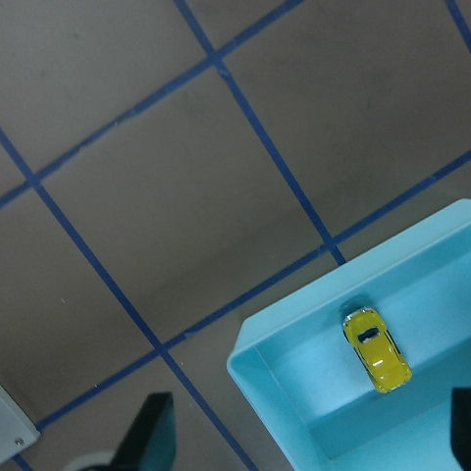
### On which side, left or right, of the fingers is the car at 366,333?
Right

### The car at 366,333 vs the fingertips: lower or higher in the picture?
Higher

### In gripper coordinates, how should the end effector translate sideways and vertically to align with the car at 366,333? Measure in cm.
Right 9.0 cm, then down 8.7 cm

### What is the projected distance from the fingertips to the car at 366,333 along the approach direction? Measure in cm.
~35.4 cm

